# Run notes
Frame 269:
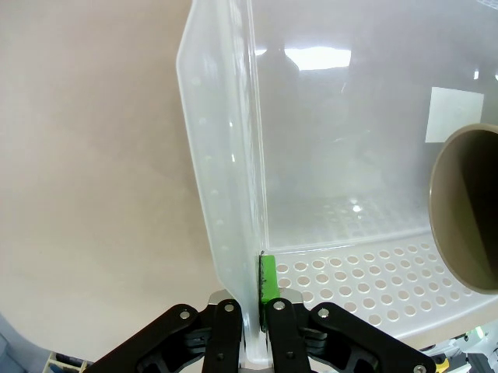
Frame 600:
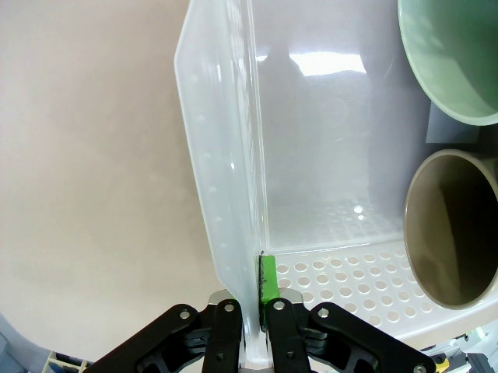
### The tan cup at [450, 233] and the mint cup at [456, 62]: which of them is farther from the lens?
the tan cup

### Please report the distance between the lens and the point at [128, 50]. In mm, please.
128 mm

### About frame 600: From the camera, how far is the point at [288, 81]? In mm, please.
148 mm

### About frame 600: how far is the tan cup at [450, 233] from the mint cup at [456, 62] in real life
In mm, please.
119 mm

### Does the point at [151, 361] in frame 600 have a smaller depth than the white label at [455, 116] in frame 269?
yes

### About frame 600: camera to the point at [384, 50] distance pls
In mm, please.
138 mm

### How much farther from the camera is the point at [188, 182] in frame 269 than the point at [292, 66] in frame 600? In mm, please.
25 mm

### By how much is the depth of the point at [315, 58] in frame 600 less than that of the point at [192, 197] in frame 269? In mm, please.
32 mm

